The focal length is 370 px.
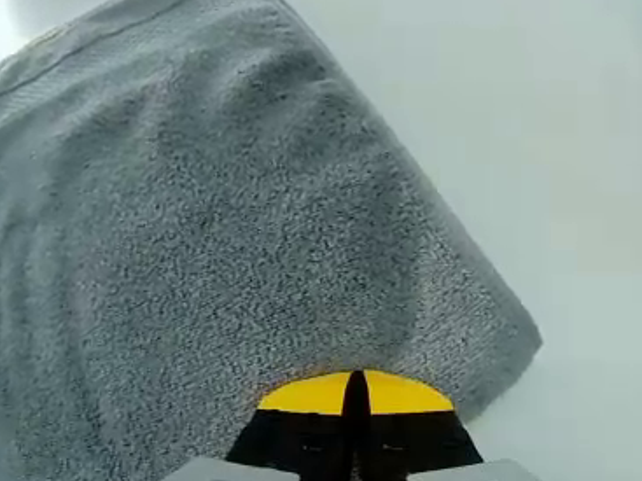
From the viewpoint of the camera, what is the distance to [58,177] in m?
0.155

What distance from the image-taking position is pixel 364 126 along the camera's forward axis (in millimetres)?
157

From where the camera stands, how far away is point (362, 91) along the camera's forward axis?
0.178 m

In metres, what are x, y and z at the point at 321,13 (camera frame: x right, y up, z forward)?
(-0.002, 0.148, 0.210)

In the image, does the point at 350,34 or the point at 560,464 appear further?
the point at 350,34

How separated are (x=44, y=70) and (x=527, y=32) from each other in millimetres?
361

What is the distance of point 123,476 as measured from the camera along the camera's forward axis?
0.351 ft

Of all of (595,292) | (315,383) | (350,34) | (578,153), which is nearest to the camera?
(315,383)

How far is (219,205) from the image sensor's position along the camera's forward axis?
0.474ft

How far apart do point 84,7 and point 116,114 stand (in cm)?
19.4

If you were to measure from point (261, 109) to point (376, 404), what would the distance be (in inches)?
5.23

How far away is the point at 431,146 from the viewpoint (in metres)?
0.164

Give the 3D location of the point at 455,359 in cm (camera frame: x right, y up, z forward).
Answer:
(4.6, -4.3, 12.0)

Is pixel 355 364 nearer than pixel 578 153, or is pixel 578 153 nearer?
pixel 355 364

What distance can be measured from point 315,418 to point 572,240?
0.137 meters

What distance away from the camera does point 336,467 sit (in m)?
0.068

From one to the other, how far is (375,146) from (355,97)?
0.032 m

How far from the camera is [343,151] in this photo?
152mm

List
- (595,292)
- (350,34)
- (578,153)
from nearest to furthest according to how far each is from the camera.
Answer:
(595,292) → (578,153) → (350,34)

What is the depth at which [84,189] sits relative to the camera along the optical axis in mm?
151

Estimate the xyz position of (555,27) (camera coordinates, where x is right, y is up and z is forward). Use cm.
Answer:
(18.6, 16.8, 21.6)

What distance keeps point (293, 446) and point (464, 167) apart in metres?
0.137
